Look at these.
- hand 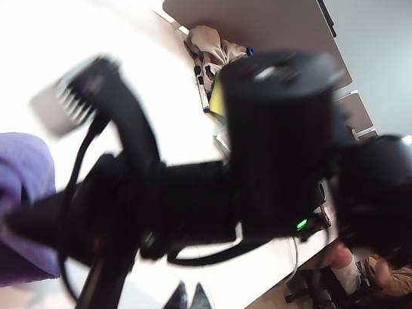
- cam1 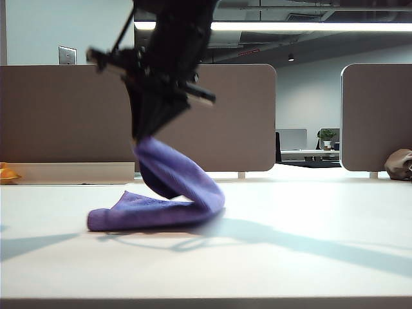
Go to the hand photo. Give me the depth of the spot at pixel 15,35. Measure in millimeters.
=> 461 millimetres
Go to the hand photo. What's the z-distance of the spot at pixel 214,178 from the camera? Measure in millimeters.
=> 206 millimetres
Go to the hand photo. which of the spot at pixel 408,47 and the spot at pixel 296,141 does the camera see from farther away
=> the spot at pixel 408,47
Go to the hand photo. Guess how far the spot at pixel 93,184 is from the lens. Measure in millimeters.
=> 208 millimetres
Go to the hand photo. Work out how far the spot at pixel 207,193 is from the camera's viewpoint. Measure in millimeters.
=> 201 millimetres
